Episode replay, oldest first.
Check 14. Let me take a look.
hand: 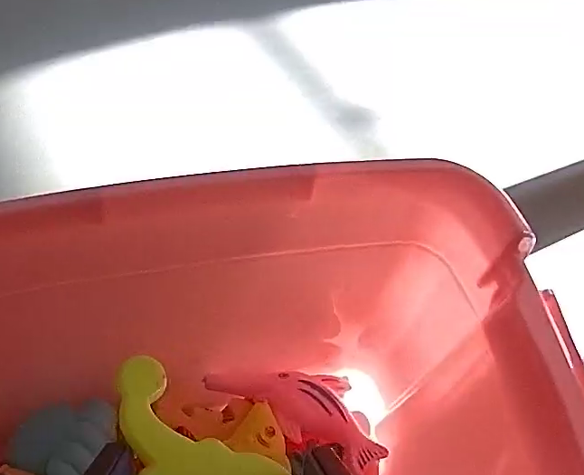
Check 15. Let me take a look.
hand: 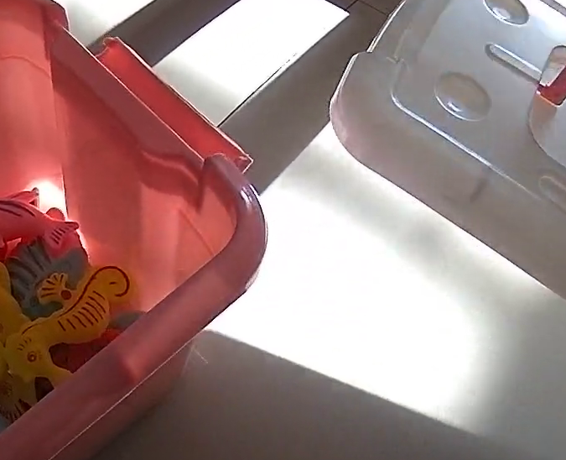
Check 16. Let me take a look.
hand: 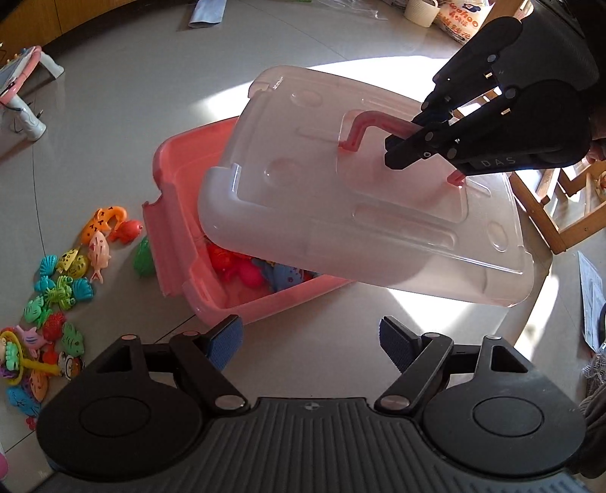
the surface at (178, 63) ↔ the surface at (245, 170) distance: 59.0 centimeters
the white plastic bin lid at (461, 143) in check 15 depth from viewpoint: 28.2 centimeters
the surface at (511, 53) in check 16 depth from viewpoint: 10.9 centimeters
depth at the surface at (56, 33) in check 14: 48.4 centimeters
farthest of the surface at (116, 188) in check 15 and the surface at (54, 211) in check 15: the surface at (54, 211) in check 15
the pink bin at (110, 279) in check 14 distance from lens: 22.4 centimeters
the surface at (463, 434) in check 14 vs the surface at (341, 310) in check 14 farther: the surface at (341, 310) in check 14
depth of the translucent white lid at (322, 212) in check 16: 17.8 centimeters
